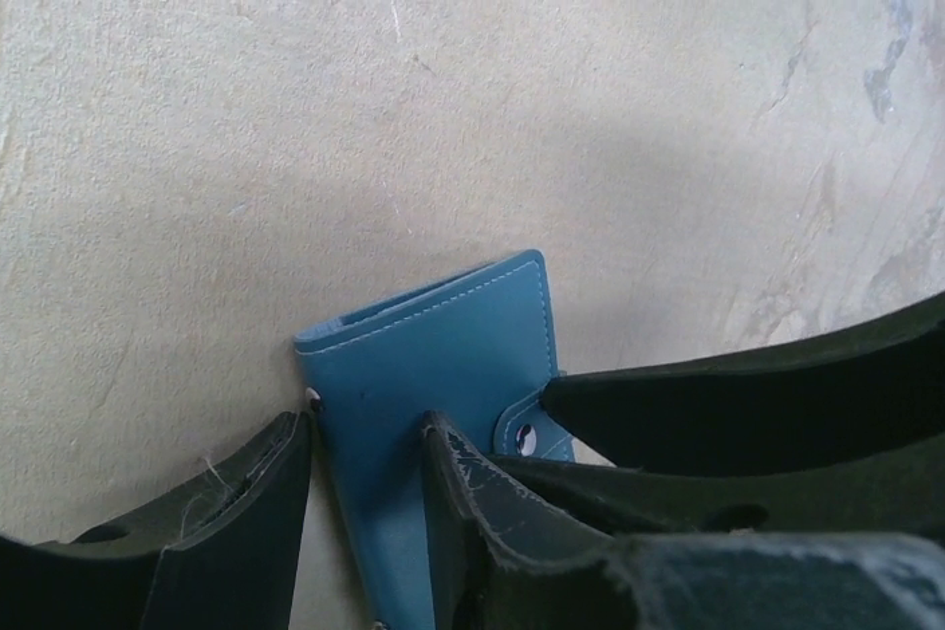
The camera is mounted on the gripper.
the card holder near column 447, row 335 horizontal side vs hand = Right
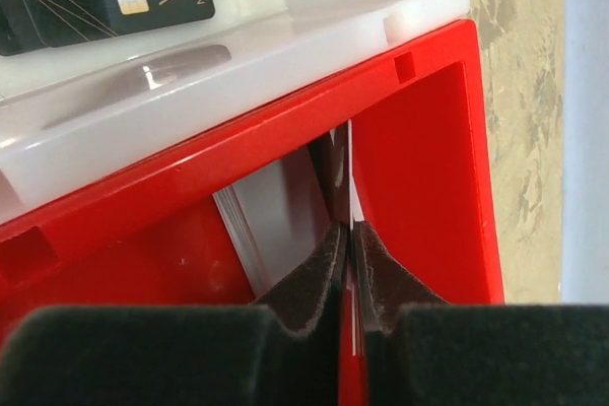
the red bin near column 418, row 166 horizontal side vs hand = Right
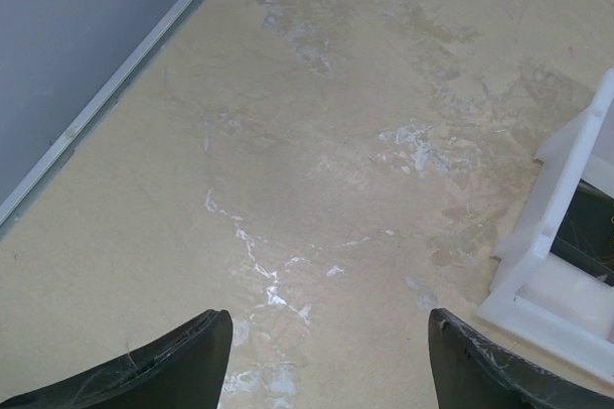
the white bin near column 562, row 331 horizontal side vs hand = Right
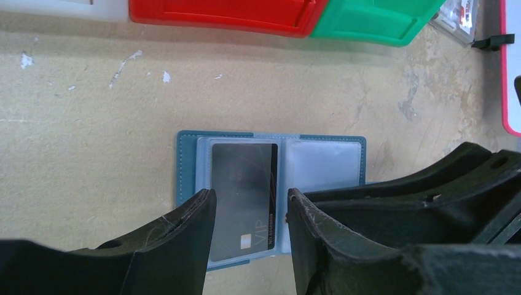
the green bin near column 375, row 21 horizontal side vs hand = Right
